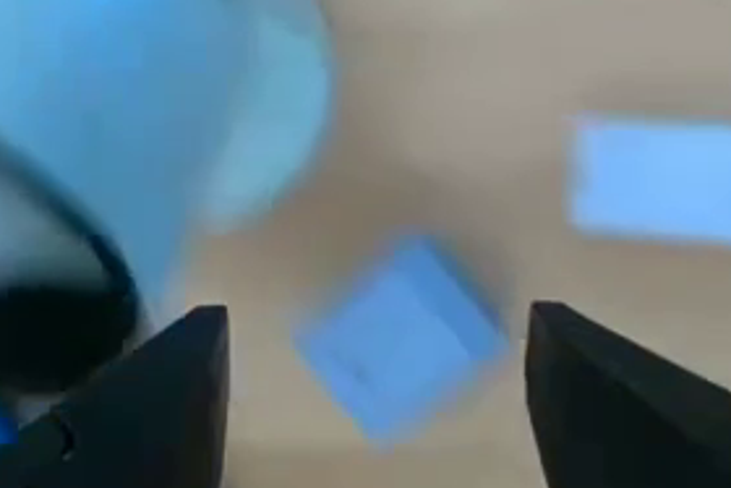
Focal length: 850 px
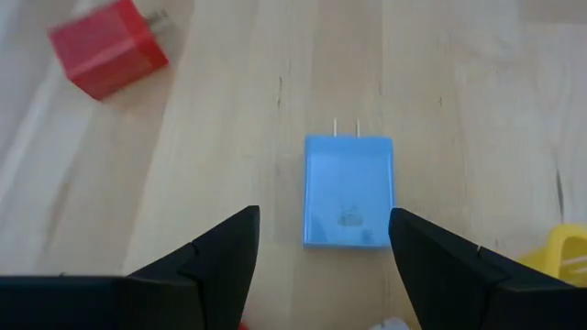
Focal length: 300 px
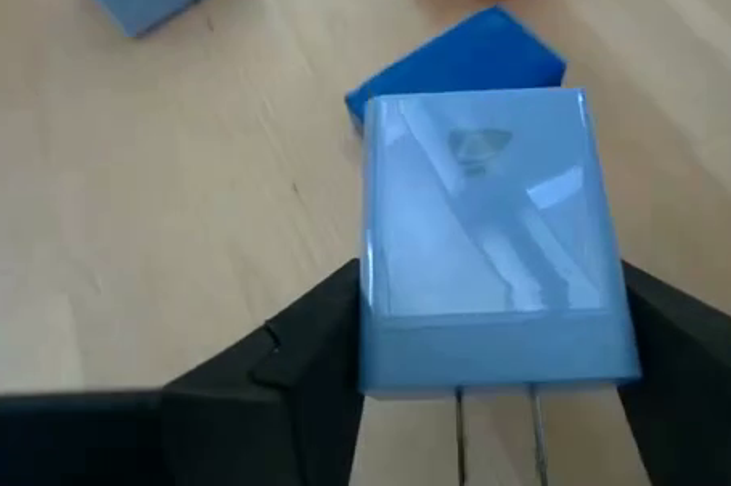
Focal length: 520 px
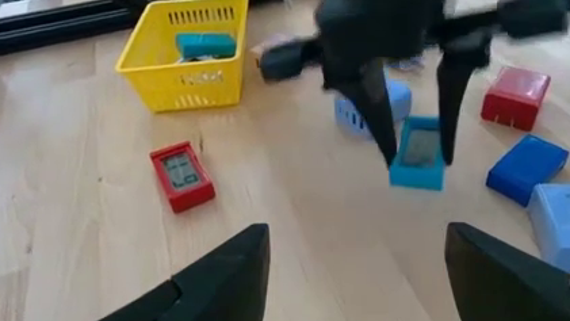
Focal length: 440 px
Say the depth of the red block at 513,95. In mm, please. 377
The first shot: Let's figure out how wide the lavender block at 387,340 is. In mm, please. 61
